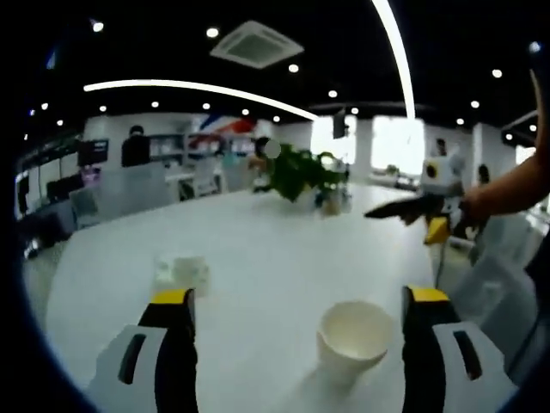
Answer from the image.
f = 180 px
Question: What's the distance from my viewpoint to the upright white paper cup located at (352, 338)? Roughly is fine. Write numbers in words.
Answer: One hundred twenty-two millimetres

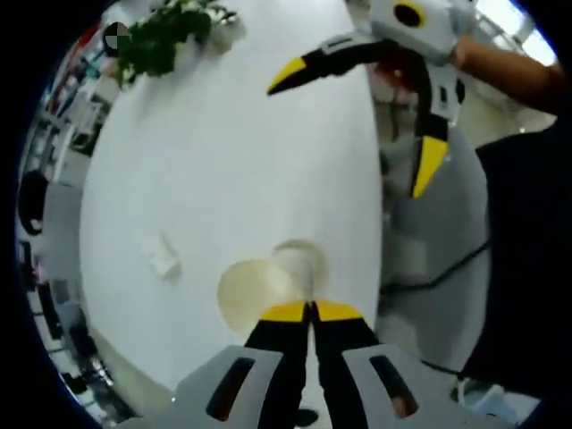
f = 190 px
Question: What's the distance from my viewpoint to the scrap located at (162, 255)? Roughly is fine. Write numbers in words.
Answer: Two hundred eighty-three millimetres

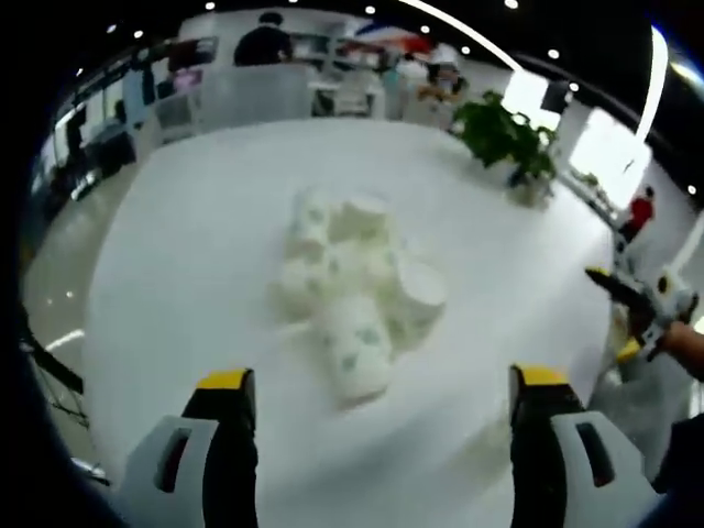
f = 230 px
Question: What's the distance from my viewpoint to the potted plant located at (502, 138)? Roughly is fine. Write numbers in words.
Answer: Five hundred twenty-five millimetres

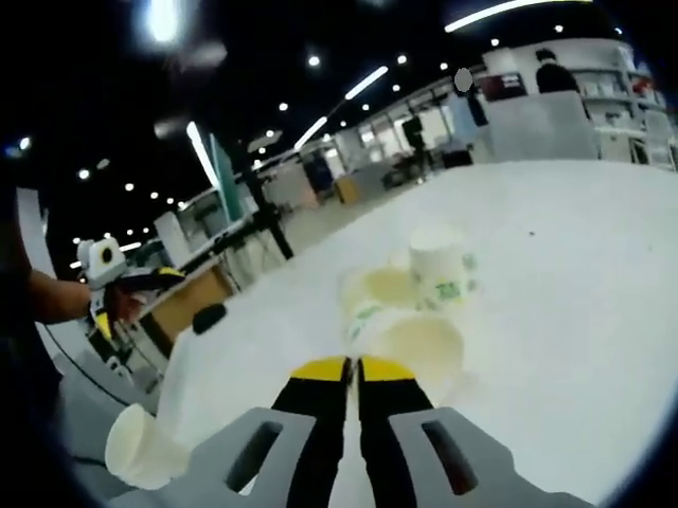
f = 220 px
Question: What's the distance from my viewpoint to pixel (171, 250)? Roughly is fine. Write numbers in words.
Answer: Four thousand eight hundred sixty-three millimetres

